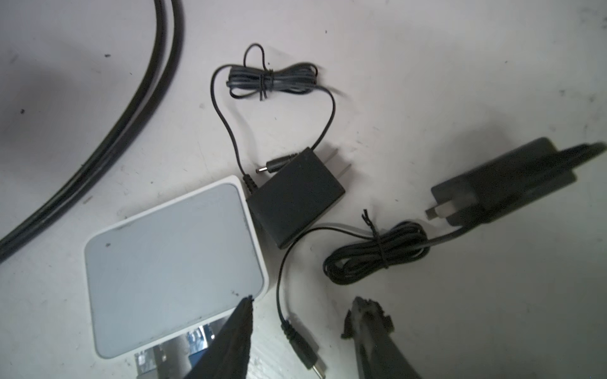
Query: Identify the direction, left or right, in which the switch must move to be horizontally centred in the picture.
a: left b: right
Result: b
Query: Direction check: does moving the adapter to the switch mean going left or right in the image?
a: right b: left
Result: b
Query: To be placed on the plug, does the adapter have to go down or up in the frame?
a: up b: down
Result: b
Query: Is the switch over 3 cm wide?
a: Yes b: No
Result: a
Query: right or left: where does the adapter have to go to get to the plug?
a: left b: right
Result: a
